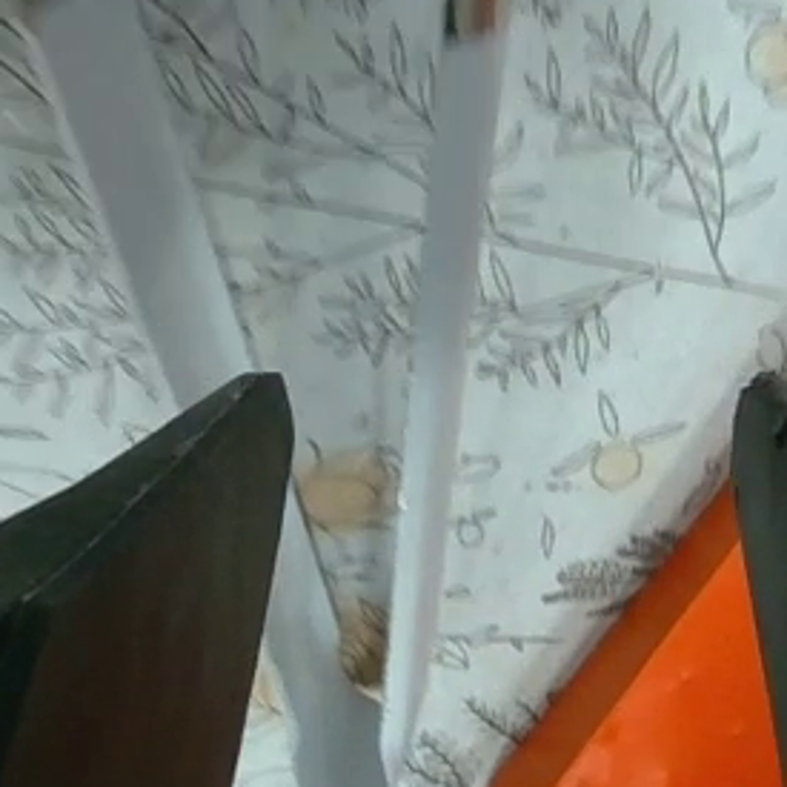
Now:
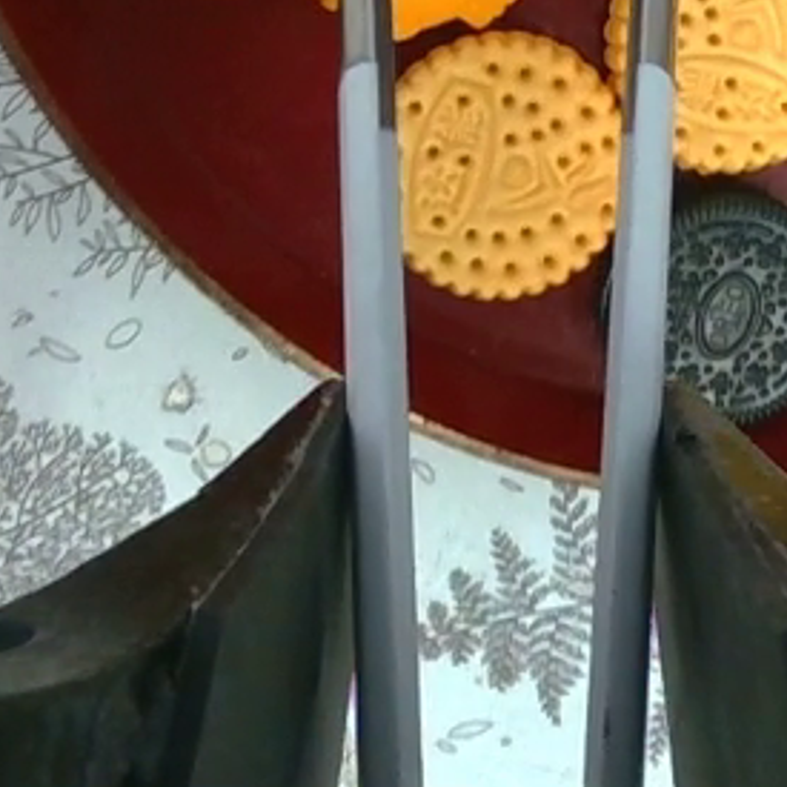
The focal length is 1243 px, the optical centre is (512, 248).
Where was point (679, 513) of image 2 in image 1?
on the gripper
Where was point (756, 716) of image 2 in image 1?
on the gripper
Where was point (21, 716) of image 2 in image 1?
on the gripper
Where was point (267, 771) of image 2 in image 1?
on the gripper
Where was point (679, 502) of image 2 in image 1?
on the gripper
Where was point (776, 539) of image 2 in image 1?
on the gripper
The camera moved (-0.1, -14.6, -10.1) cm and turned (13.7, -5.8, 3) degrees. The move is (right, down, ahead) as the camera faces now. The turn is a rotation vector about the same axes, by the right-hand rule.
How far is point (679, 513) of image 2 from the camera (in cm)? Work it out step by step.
Same point in image 1: it moves with the camera, so can't triangulate
Depth by eye ~ 11.3 cm
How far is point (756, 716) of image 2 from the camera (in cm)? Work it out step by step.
Same point in image 1: it moves with the camera, so can't triangulate
Depth by eye ~ 7.7 cm
